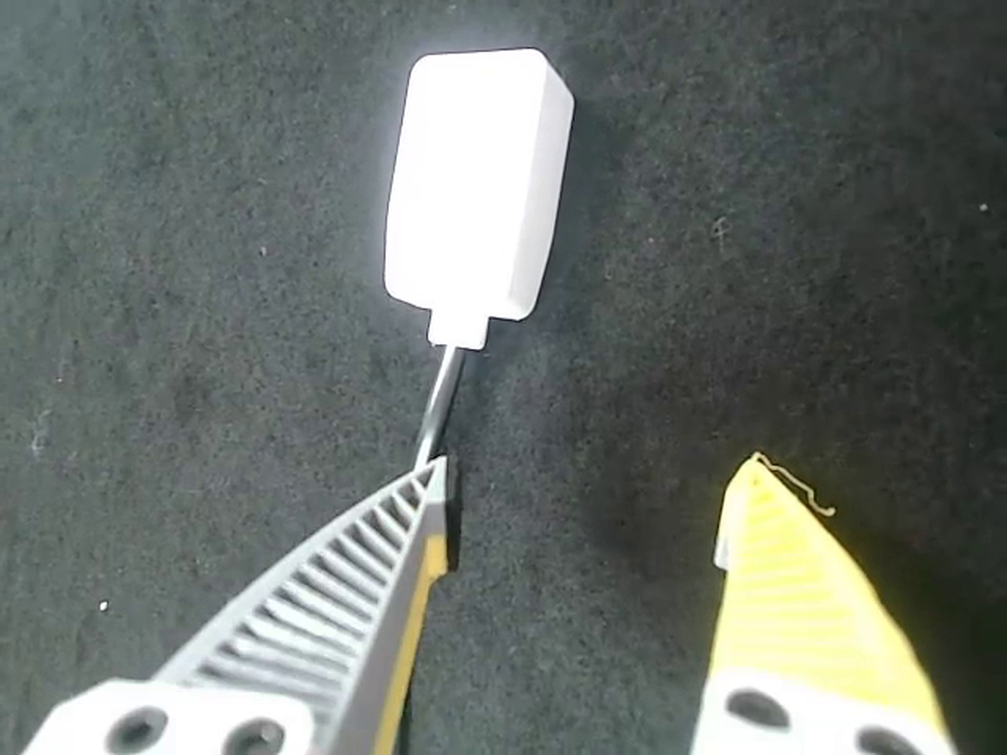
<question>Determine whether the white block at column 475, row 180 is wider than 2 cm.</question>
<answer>Yep</answer>
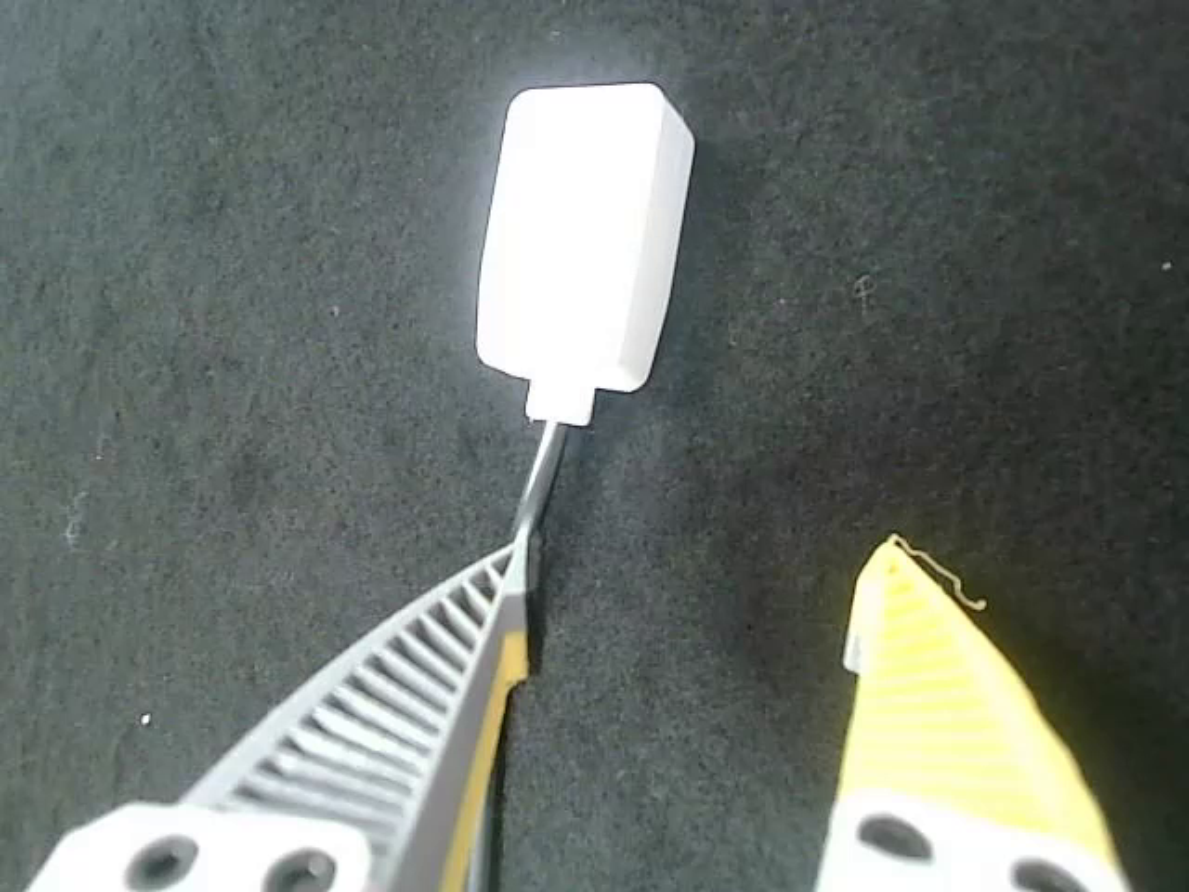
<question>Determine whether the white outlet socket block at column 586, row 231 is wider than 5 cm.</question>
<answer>Nope</answer>
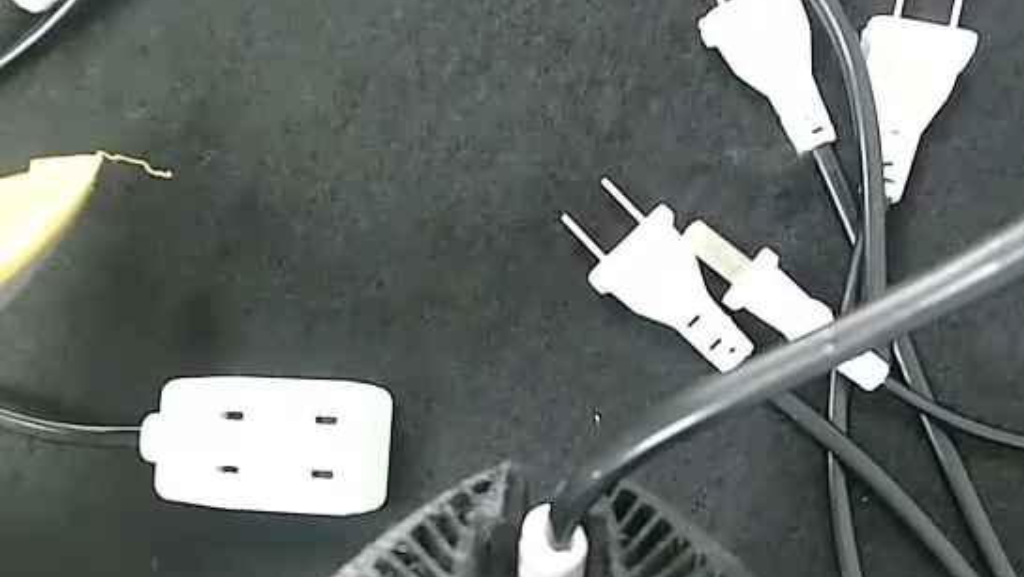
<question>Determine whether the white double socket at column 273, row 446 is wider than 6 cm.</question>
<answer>Nope</answer>
